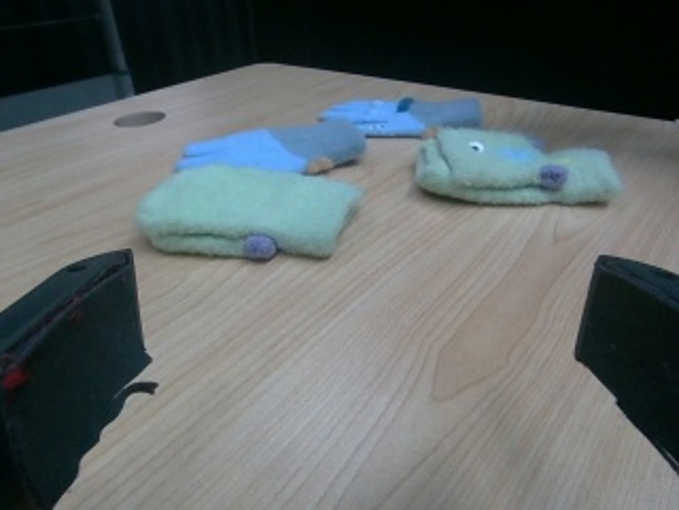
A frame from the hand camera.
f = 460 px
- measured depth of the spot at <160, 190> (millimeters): 247
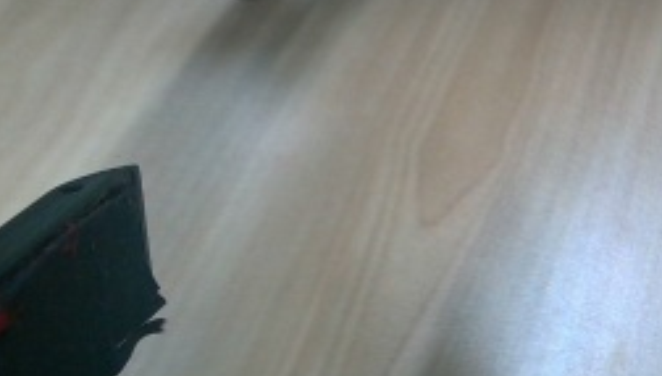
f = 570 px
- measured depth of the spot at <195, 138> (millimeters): 173
